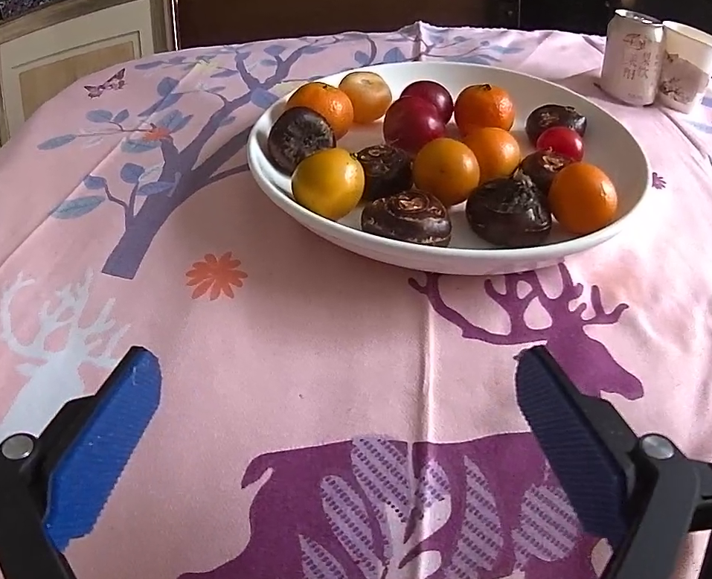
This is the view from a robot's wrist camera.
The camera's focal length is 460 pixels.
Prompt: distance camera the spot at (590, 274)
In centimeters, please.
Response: Around 22.0 cm

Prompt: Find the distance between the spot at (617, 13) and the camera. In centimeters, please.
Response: Around 34.0 cm

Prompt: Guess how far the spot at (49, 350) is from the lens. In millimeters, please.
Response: Around 191 mm

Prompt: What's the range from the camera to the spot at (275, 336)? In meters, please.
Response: Around 0.203 m

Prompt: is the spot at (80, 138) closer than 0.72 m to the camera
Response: Yes

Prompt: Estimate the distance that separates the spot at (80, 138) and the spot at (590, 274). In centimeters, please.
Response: Around 42.5 cm

